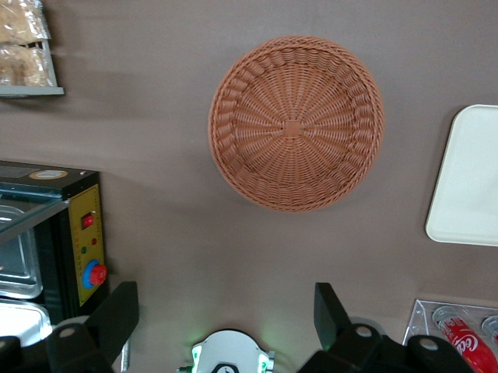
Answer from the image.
sideways move needed to align with the basket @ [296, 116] (cm)? Round it. Don't use digits.
=> Ten centimetres right
Figure out if the end effector must move up or down in its own image frame to point at the basket.
=> Up
Measured only along the gripper's pointing direction, how far away from the fingertips is the basket (cm)? Round it. Don't use digits.
=> Forty centimetres
